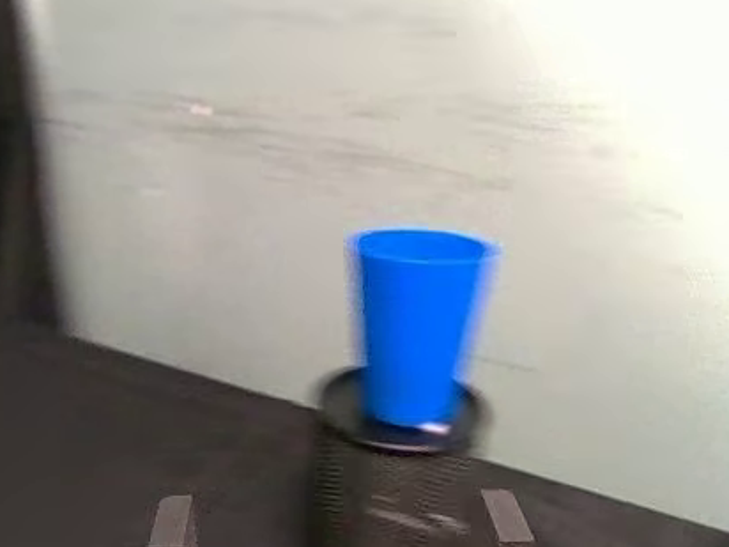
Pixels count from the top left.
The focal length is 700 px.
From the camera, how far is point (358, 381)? 36.4 centimetres
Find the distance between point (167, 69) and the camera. 82.8 centimetres
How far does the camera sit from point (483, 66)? 67.1 centimetres
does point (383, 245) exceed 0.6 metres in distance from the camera No
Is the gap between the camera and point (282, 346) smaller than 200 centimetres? Yes
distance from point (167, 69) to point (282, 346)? 36.6 centimetres
